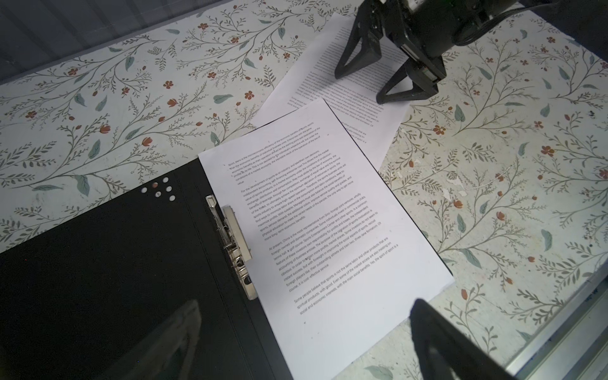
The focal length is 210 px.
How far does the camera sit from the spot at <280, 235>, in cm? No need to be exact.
Around 27 cm.
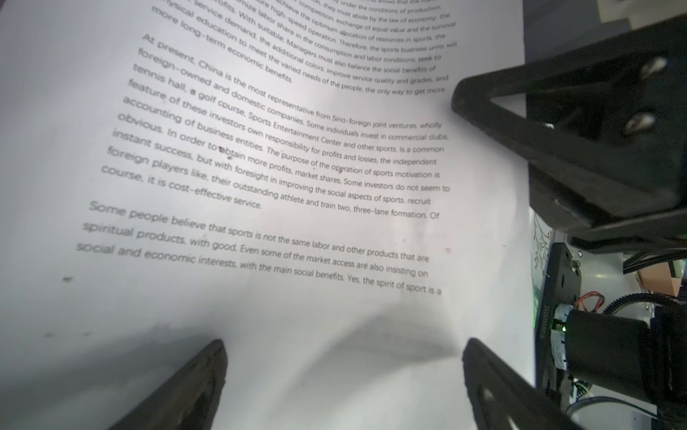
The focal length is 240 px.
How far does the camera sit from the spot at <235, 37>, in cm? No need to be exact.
Around 11 cm.
